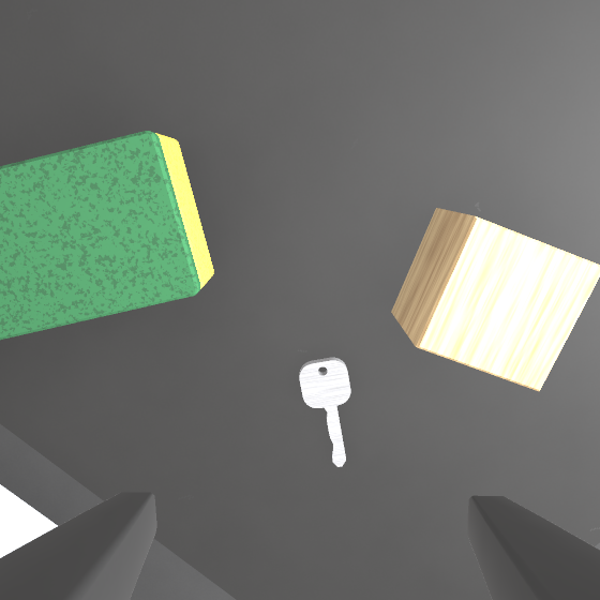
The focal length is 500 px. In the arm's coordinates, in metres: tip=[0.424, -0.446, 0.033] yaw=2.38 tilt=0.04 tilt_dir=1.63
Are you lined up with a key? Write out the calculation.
Key: at (327, 396)
Spot straight below the gripper: (303, 343)
Gap right in the image ~ 0.011 m
Gap up in the image ~ -0.023 m
Image right, in the arm's axes = (cos(yaw), sin(yaw)) = (cos(2.38), sin(2.38)) = (-0.724, 0.690)
Image up, in the arm's axes = (-sin(yaw), cos(yaw)) = (-0.690, -0.724)
Move = gap right * image right + gap up * image up = 0.011 * (-0.724, 0.690) + (-0.023) * (-0.690, -0.724) = (0.008, 0.024) m
New position = tip + move = (0.424, -0.446) + (0.008, 0.024) = (0.432, -0.422) m
Length of the move = sqrt(0.008**2 + 0.024**2) = 0.025 m
Lined up (within 0.02 m)? 0.025 >= 0.02, so no
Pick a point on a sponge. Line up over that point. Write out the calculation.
Sponge: at (98, 234)
Spot straight below the gripper: (303, 343)
Gap right in the image ~ -0.070 m
Gap up in the image ~ 0.051 m
Image right, in the arm's axes = (cos(yaw), sin(yaw)) = (cos(2.38), sin(2.38)) = (-0.724, 0.690)
Image up, in the arm's axes = (-sin(yaw), cos(yaw)) = (-0.690, -0.724)
Move = gap right * image right + gap up * image up = -0.070 * (-0.724, 0.690) + 0.051 * (-0.690, -0.724) = (0.015, -0.085) m
New position = tip + move = (0.424, -0.446) + (0.015, -0.085) = (0.439, -0.531) m
Length of the move = sqrt(0.015**2 + (-0.085)**2) = 0.086 m
Already lined up (within 0.02 m)? 0.086 >= 0.02, so no
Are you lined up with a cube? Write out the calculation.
Cube: at (492, 297)
Spot straight below the gripper: (303, 343)
Gap right in the image ~ 0.061 m
Gap up in the image ~ 0.032 m
Image right, in the arm's axes = (cos(yaw), sin(yaw)) = (cos(2.38), sin(2.38)) = (-0.724, 0.690)
Image up, in the arm's axes = (-sin(yaw), cos(yaw)) = (-0.690, -0.724)
Move = gap right * image right + gap up * image up = 0.061 * (-0.724, 0.690) + 0.032 * (-0.690, -0.724) = (-0.066, 0.019) m
New position = tip + move = (0.424, -0.446) + (-0.066, 0.019) = (0.358, -0.427) m
Length of the move = sqrt((-0.066)**2 + 0.019**2) = 0.069 m
Lined up (within 0.02 m)? 0.069 >= 0.02, so no
